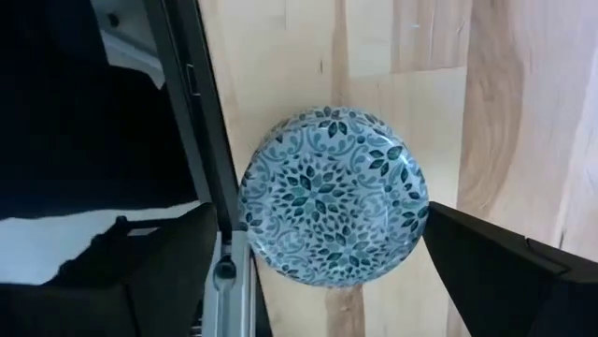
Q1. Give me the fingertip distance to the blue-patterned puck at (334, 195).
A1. 1.2 centimetres

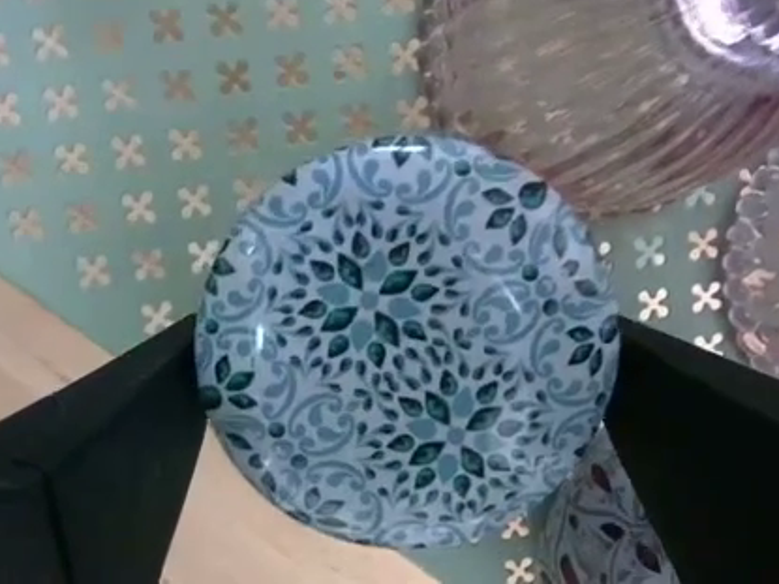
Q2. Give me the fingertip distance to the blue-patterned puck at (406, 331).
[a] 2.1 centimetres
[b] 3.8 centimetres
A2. a

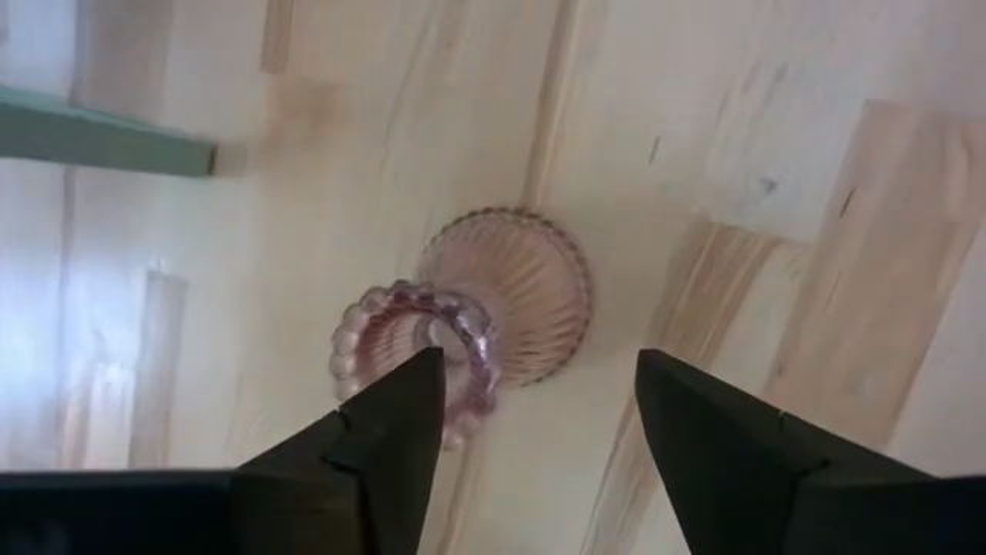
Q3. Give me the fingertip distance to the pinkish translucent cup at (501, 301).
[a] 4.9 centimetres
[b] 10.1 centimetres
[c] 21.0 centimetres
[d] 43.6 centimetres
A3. b

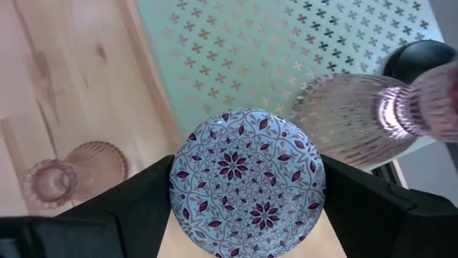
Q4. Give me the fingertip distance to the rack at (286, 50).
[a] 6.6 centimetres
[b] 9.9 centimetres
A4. b

